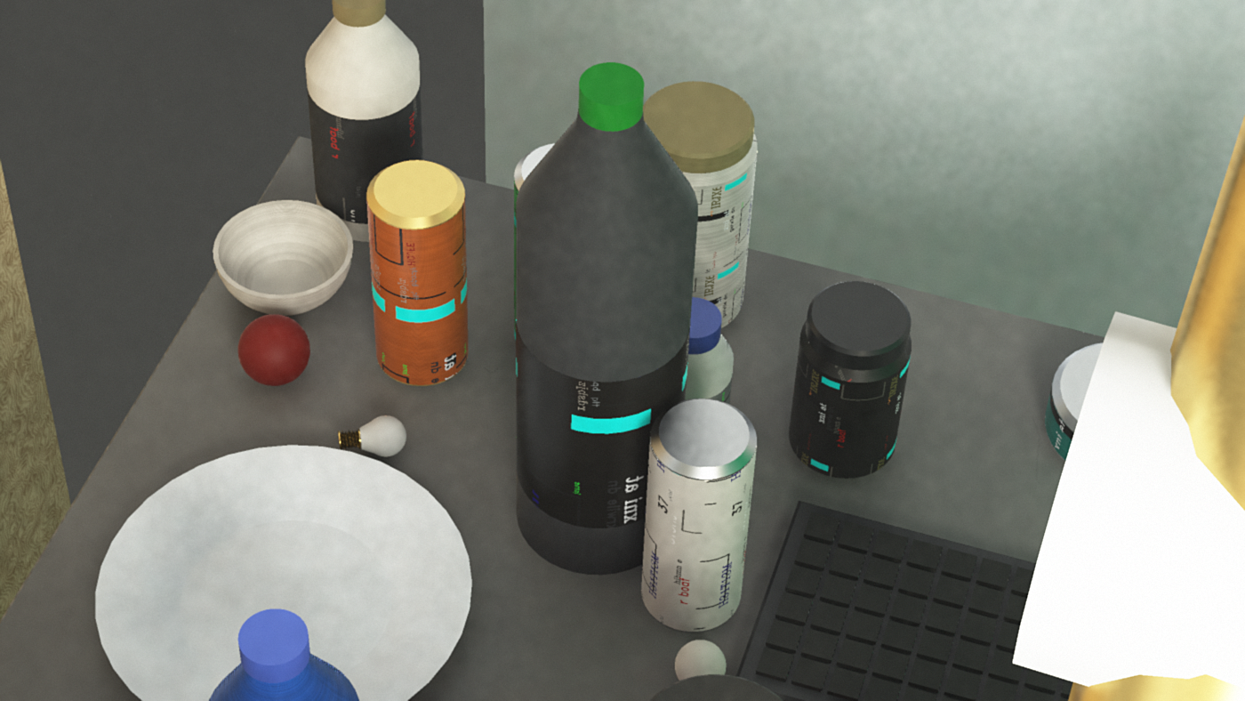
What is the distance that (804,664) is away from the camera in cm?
130.9

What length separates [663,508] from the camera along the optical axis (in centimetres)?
127.2

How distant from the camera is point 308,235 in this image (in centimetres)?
151.2

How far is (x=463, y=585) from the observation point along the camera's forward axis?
133.6 cm

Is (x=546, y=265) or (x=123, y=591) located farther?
(x=123, y=591)

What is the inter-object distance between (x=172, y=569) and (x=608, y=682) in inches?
9.49

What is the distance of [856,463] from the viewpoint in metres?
1.400

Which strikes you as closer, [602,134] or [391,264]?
[602,134]

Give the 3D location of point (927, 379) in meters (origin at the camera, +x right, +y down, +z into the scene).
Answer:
(0.176, 0.017, 1.469)

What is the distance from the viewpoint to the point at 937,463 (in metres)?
1.426

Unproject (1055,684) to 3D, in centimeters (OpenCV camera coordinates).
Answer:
(22.2, 17.2, 130.5)

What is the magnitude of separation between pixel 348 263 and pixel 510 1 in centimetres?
53.1

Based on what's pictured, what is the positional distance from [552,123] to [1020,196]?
37.7 cm

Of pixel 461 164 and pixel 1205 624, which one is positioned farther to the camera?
pixel 461 164

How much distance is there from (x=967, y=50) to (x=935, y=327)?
0.407 metres

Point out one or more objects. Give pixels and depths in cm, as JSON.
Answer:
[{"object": "jar", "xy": [850, 379], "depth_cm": 135.0}, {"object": "ball", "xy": [274, 350], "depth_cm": 142.1}]

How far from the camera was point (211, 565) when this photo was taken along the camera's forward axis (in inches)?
53.43

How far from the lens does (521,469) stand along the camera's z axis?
134.3 cm
